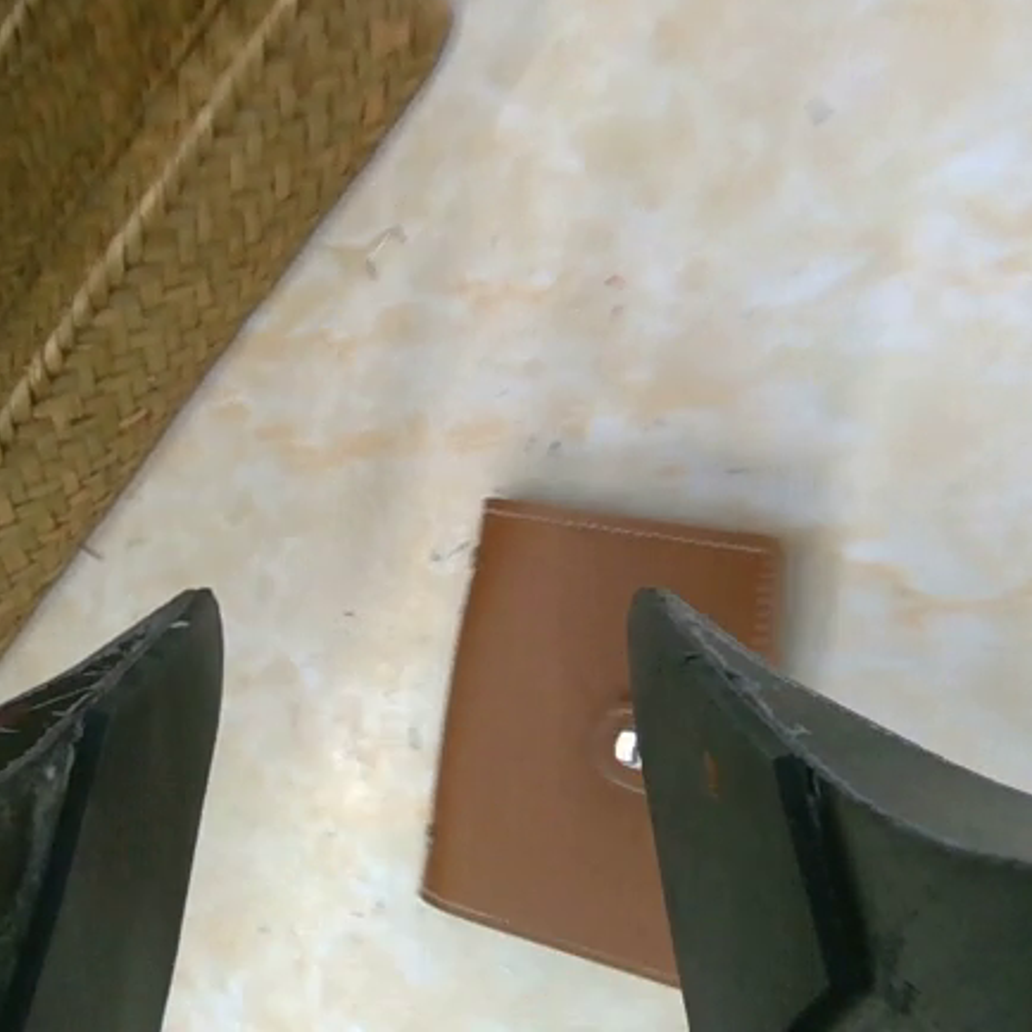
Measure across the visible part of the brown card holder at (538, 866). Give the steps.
Actual size ≈ 10.2 cm
Opposite edges: (556, 947), (638, 522)
Size in the image = √((638 − 556)² + (947 − 522)²) = 433 px
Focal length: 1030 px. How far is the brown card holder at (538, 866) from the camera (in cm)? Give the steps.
Depth = focal length × actual size ÷ size in the image = 1030 × 10.2 ÷ 433 = 24.3 cm
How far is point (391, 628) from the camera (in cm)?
28.7
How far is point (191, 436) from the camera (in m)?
0.32
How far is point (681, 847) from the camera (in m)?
0.12
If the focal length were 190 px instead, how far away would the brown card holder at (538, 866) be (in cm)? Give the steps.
Depth = focal length × actual size ÷ size in the image = 190 × 10.2 ÷ 433 = 4.5 cm
